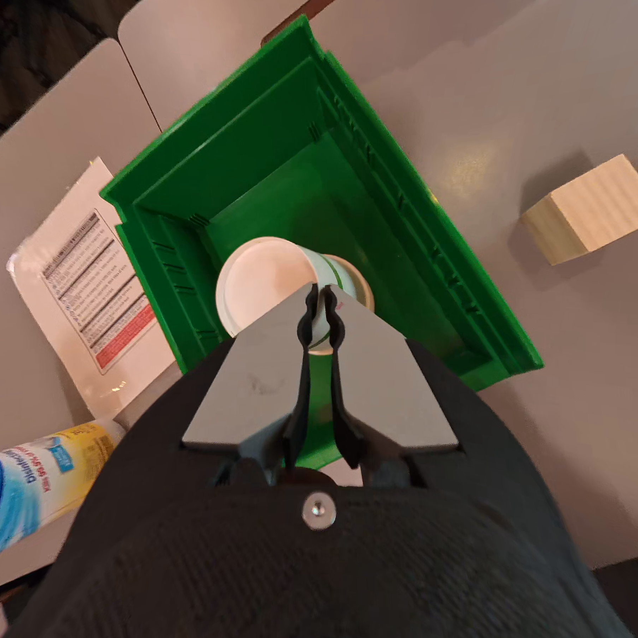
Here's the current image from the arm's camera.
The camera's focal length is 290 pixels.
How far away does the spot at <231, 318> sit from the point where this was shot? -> 0.162 m
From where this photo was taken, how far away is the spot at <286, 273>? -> 0.152 m
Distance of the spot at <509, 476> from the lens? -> 0.059 m
